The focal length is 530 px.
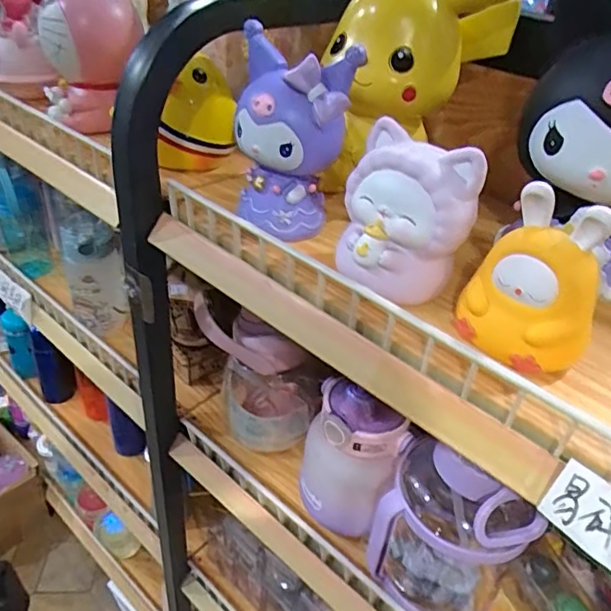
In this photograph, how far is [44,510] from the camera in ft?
4.594

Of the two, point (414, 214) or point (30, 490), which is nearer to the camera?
point (414, 214)

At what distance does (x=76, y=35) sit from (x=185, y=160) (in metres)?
0.209

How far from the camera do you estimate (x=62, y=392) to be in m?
1.110

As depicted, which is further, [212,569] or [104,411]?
[104,411]

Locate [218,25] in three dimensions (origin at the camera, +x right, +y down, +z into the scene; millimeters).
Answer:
(-71, -229, 431)

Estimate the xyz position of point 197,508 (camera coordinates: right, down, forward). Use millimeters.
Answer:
(-192, 360, 940)

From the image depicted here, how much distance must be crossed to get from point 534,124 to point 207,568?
80.4 cm

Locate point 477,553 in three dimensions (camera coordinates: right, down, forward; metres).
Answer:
(0.131, 0.190, 0.405)

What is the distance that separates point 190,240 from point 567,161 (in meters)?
0.299

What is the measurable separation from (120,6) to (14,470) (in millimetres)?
1160

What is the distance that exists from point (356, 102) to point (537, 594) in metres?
0.467

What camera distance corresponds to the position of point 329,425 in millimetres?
483

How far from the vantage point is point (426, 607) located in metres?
0.475

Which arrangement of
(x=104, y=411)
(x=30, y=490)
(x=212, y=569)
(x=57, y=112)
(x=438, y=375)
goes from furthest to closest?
(x=30, y=490), (x=104, y=411), (x=212, y=569), (x=57, y=112), (x=438, y=375)

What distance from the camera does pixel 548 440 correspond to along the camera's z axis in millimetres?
311

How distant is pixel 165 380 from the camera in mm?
606

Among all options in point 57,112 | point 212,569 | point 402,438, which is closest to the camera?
point 402,438

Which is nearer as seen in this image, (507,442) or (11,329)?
(507,442)

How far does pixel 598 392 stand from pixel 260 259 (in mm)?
259

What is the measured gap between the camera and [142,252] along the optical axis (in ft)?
1.620

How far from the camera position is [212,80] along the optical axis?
0.531 metres

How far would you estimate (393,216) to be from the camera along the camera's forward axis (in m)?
0.364
